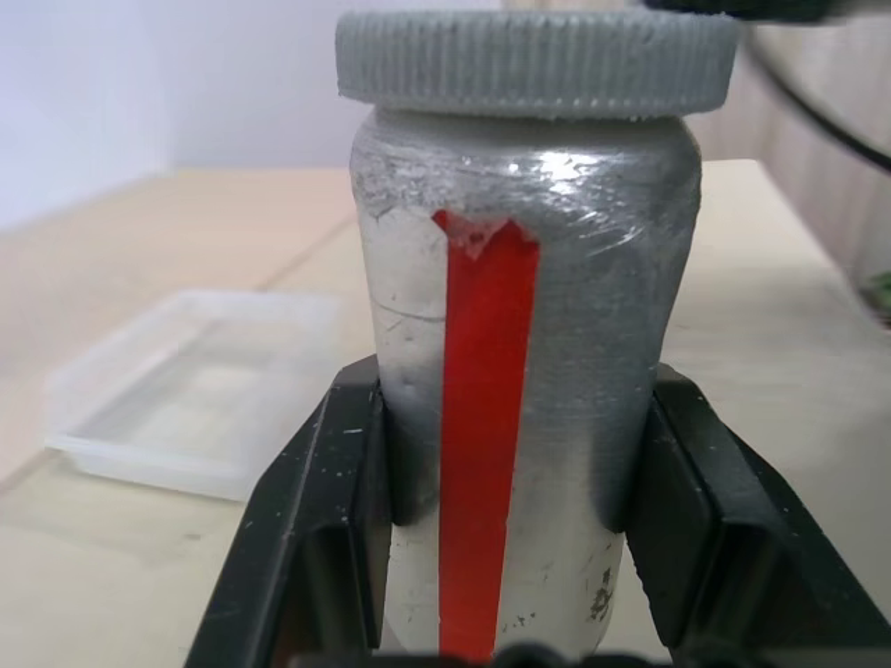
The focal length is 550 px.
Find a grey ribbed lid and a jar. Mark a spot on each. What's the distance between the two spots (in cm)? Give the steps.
Grey ribbed lid: at (538, 63), depth ≈ 5.5 cm
Jar: at (584, 279), depth ≈ 5.9 cm
Difference in the image plane ≈ 2.2 cm
Depth difference = 5.9 − 5.5 = 0.4 cm
Straight-line distance = √(difference in the image plane² + depth difference²) = √(2.2² + 0.4²) = 2.2 cm
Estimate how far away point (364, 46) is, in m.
0.060
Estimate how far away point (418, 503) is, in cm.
8.1
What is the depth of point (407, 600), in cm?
9.4
